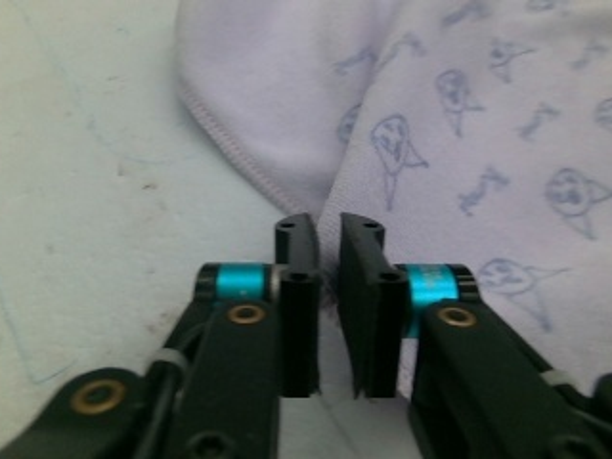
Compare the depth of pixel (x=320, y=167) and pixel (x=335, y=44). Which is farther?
pixel (x=335, y=44)
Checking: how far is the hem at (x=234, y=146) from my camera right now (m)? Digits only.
0.163
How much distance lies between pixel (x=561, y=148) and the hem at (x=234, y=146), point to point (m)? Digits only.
0.127
